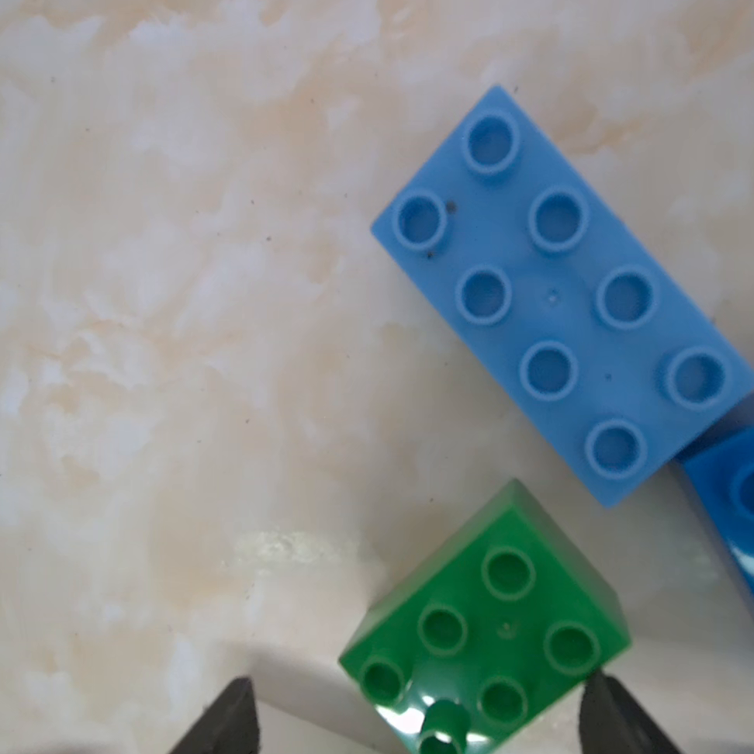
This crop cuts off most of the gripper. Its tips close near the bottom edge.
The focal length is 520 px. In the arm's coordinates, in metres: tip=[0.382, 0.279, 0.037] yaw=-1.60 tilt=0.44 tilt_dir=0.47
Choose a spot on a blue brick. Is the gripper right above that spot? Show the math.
Blue brick: pixel (567, 309)
Where the gripper would land: (429, 716)
Gap right in the picture ≈ 0.023 m
Gap up in the picture ≈ 0.069 m
Picture right, in the arm's axes = (cos(yaw), sin(yaw)) = (cos(-1.60), sin(-1.60)) = (-0.029, -1.000)
Picture up, in the arm's axes = (-sin(yaw), cos(yaw)) = (1.000, -0.029)
Move = gap right · picture right + gap up · picture up = 0.023 · (-0.029, -1.000) + 0.069 · (1.000, -0.029) = (0.068, -0.025) m
Goal = tip + move = (0.382, 0.279) + (0.068, -0.025) = (0.450, 0.254) m
Distance to move = √(0.068² + (-0.025)²) = 0.072 m
Lined up (within 0.02 m)? 0.072 ≥ 0.02, so no
